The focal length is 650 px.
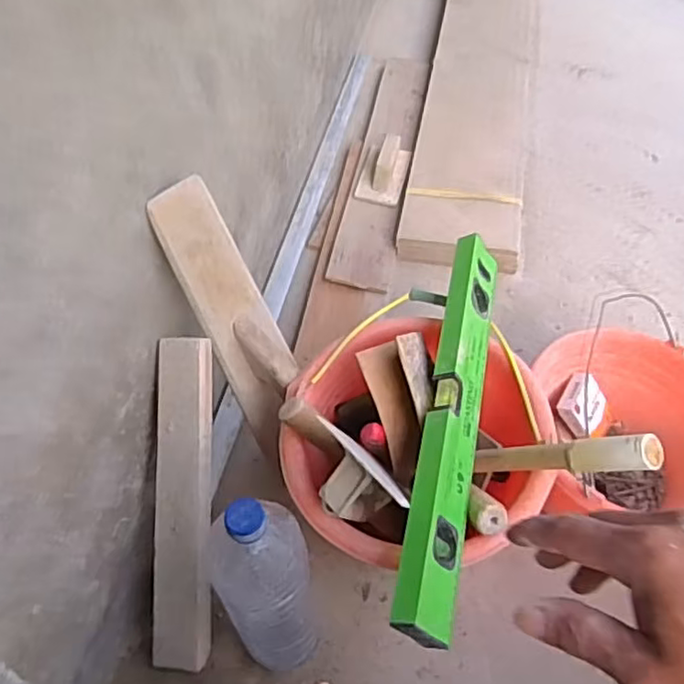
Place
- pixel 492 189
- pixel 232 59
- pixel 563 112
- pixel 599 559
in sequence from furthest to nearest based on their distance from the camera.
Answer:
1. pixel 563 112
2. pixel 492 189
3. pixel 232 59
4. pixel 599 559

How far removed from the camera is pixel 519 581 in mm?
756

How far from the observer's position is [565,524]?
1.100 feet

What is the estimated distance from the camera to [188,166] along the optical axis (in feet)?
2.260

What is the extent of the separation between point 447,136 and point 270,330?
0.664 meters

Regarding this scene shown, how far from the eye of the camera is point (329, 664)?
70.9 centimetres

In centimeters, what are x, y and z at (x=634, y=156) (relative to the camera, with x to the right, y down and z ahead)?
(55.5, -35.2, 123.6)

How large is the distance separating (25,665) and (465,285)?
547 mm

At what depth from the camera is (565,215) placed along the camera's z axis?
1.139 m

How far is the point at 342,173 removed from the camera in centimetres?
119.6

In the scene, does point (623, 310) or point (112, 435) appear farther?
point (623, 310)

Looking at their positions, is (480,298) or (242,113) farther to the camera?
(242,113)

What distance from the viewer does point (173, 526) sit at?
2.269ft

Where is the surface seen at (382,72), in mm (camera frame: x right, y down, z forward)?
(88, -580, 1405)

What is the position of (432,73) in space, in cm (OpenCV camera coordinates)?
(18.5, -55.0, 133.8)

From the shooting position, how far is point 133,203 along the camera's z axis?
602 millimetres

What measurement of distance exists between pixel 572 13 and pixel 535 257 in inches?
31.80

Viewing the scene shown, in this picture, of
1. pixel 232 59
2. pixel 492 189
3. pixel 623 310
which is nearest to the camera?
pixel 232 59

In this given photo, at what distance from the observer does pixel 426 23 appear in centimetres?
155.9

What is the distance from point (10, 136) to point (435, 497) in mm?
432

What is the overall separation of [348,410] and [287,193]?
495 millimetres

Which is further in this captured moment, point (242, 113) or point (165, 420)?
point (242, 113)

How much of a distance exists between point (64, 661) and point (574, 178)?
1083mm
